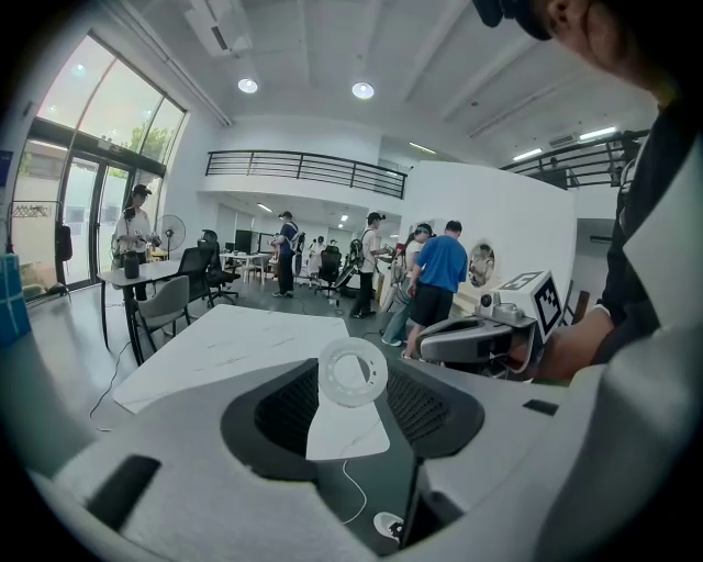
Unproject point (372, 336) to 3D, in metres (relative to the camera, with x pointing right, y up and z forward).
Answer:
(0.306, -0.825, 2.277)

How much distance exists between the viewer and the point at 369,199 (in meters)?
4.460

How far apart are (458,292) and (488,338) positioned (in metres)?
2.394

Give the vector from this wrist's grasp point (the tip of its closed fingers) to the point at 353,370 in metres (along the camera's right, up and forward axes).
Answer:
(-0.002, -0.261, 0.414)

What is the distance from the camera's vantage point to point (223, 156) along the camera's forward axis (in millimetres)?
3697

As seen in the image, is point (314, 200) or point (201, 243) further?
point (314, 200)

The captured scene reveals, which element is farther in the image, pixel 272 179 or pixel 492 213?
pixel 272 179

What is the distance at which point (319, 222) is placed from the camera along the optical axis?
635.7cm

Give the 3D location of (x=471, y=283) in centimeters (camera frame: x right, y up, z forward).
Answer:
(161.8, -7.0, 194.9)

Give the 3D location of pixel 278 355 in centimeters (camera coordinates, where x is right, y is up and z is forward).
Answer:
(-25.8, -27.2, 53.0)

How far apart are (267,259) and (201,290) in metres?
2.385

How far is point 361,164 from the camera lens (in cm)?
430.5

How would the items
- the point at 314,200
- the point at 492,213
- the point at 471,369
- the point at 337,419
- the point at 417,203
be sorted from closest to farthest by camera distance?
the point at 471,369 → the point at 337,419 → the point at 492,213 → the point at 417,203 → the point at 314,200

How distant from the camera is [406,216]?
427.6cm

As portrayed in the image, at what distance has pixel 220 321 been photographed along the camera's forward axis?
632 millimetres

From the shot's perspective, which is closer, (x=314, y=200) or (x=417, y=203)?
(x=417, y=203)

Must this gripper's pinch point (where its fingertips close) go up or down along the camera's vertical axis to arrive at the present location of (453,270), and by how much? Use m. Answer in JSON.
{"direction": "up", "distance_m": 0.134}

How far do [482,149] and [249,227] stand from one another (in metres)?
9.874

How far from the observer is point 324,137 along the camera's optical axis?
4034 mm

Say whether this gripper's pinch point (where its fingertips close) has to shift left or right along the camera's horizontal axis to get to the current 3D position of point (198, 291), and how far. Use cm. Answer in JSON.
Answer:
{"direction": "left", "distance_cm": 174.1}

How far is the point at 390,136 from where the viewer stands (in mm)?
4317

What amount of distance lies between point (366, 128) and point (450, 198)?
3.844 meters

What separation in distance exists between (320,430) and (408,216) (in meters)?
4.677

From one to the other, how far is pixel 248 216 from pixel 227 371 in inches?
320.17

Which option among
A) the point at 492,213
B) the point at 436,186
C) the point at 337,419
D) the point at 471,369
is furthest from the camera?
the point at 436,186

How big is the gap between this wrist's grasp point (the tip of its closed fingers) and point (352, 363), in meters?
0.517

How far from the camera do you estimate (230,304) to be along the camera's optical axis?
7.758 ft
